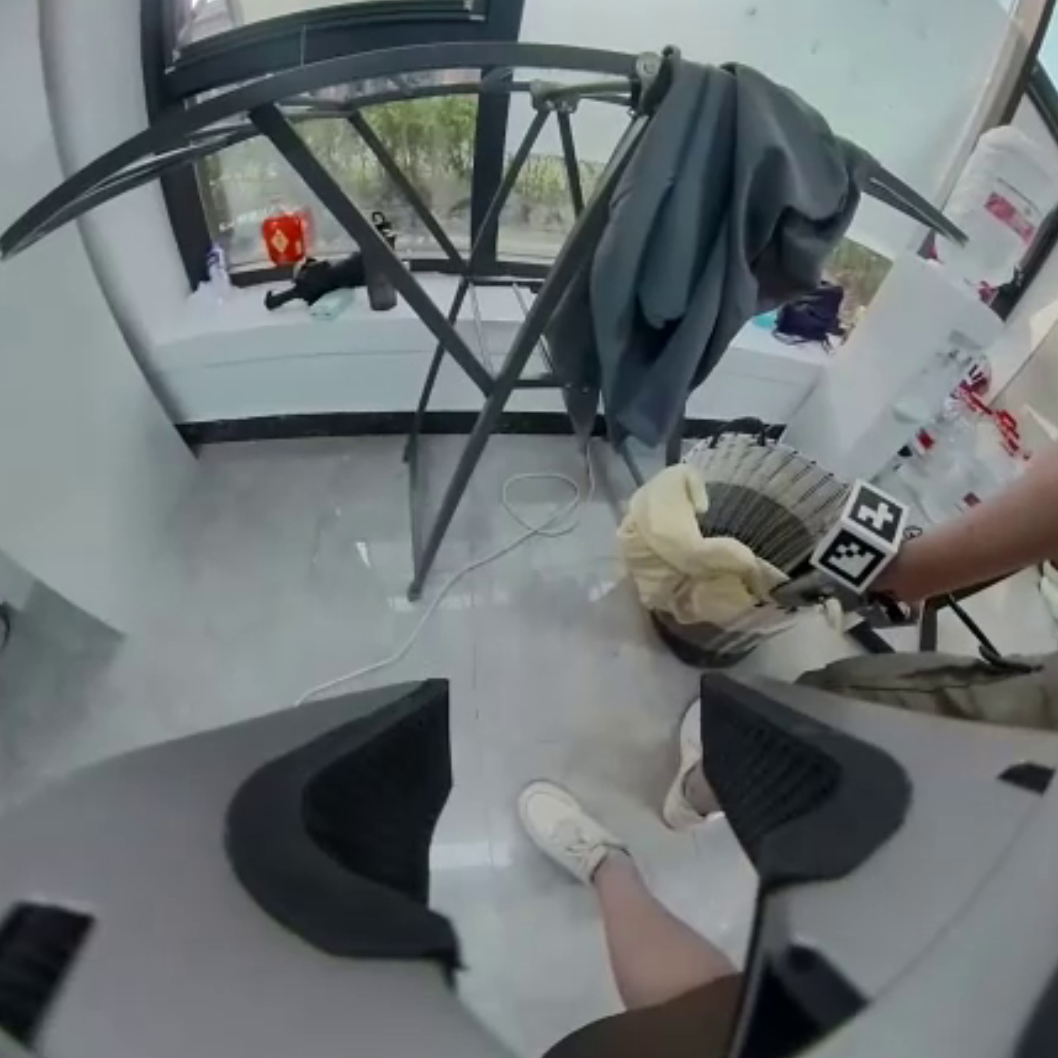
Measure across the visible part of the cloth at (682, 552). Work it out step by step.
True size ≈ 24.9 cm
Edge pixels: (634, 496), (738, 618)
Size in the image = √((738 − 634)² + (618 − 496)²) = 160 px
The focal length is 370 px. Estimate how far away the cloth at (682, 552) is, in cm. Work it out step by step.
Depth = focal length × true size ÷ size in the image = 370 × 24.9 ÷ 160 = 57.6 cm
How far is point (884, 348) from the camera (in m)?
0.888
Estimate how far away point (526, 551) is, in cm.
92.7
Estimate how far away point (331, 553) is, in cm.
81.7
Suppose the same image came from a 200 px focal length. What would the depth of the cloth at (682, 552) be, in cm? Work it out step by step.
Depth = focal length × true size ÷ size in the image = 200 × 24.9 ÷ 160 = 31.1 cm
